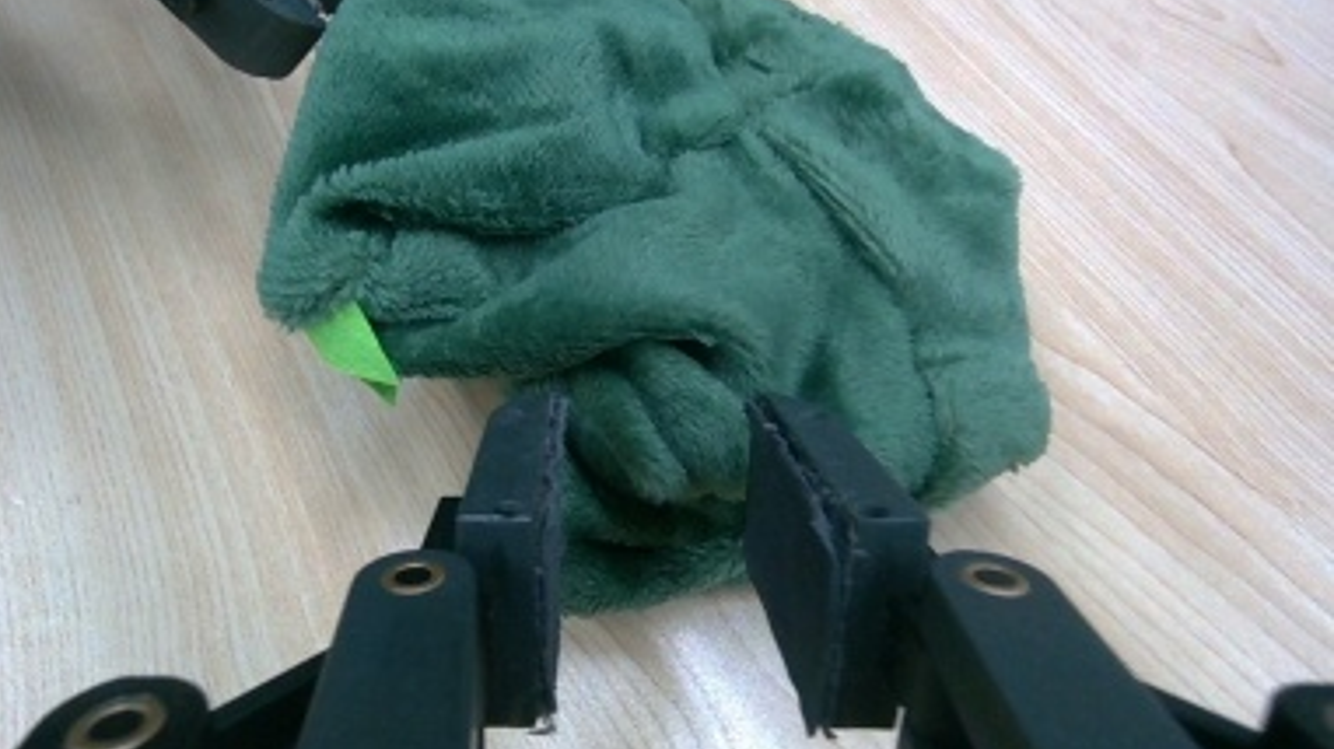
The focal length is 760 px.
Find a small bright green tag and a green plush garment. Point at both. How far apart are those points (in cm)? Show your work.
Small bright green tag: at (348, 344), depth ≈ 12.7 cm
Green plush garment: at (638, 201), depth ≈ 13.2 cm
Offset across the image ≈ 5.5 cm
Depth offset = 13.2 - 12.7 = 0.5 cm
Total distance = √(offset across the image² + depth offset²) = √(5.5² + 0.5²) = 5.5 cm
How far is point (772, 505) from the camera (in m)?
0.089
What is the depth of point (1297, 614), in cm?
16.0
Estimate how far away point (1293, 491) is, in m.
0.175
